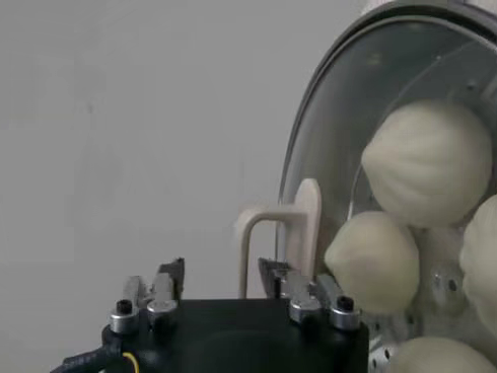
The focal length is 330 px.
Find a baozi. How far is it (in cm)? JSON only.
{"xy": [428, 152], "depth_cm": 17.7}
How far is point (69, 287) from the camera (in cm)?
49.2
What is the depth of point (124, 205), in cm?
48.6
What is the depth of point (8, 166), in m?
0.478
